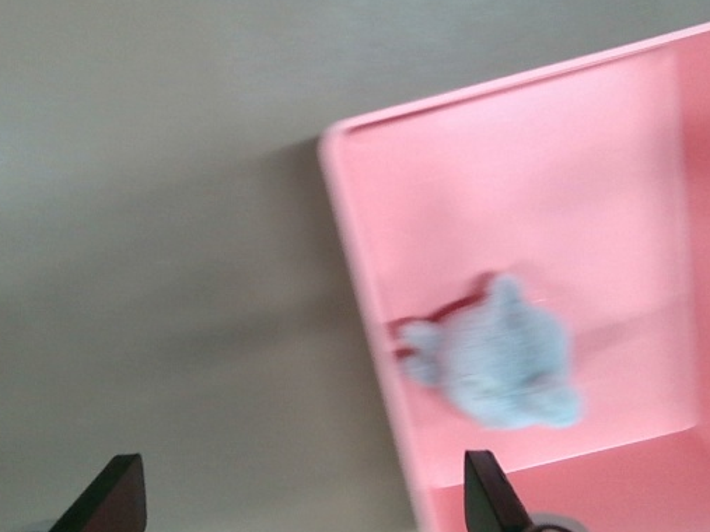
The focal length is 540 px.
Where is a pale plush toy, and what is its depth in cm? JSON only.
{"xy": [497, 356], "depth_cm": 34.4}
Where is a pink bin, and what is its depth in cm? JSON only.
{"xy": [615, 177], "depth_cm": 36.6}
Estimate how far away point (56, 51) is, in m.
0.332
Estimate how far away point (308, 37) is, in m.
0.333
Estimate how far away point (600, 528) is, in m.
0.375
